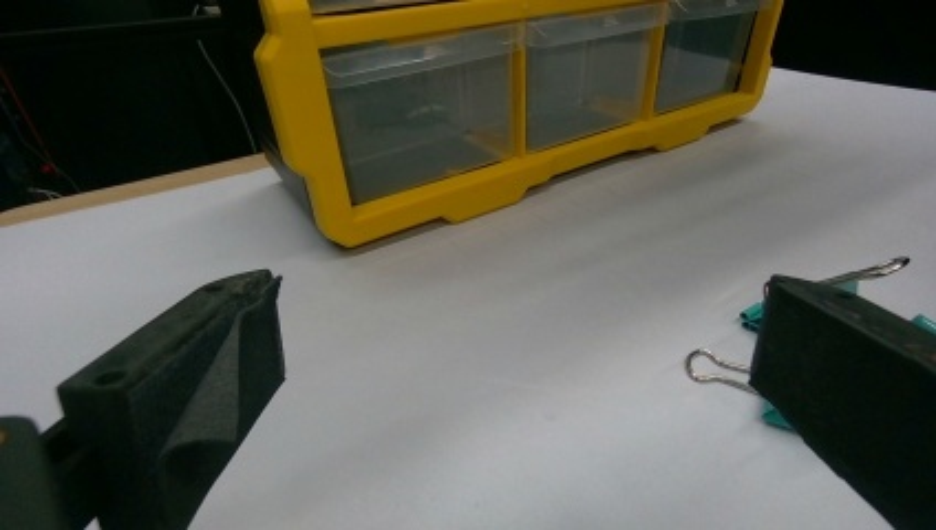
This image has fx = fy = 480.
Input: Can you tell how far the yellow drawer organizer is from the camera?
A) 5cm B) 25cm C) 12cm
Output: B)
